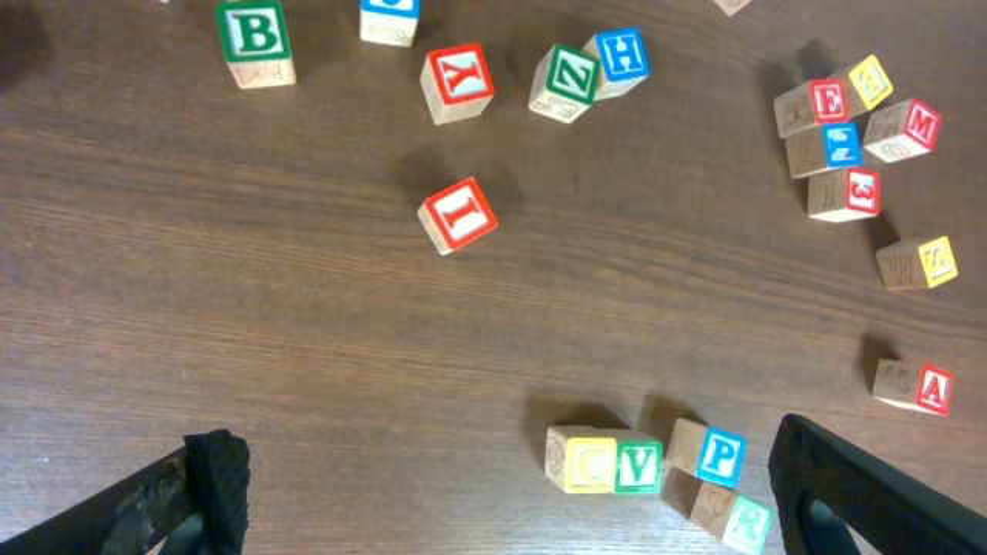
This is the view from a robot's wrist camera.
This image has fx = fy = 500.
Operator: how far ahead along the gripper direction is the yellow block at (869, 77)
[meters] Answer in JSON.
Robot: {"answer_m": 0.310}
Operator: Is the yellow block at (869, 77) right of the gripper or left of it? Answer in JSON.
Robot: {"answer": "right"}
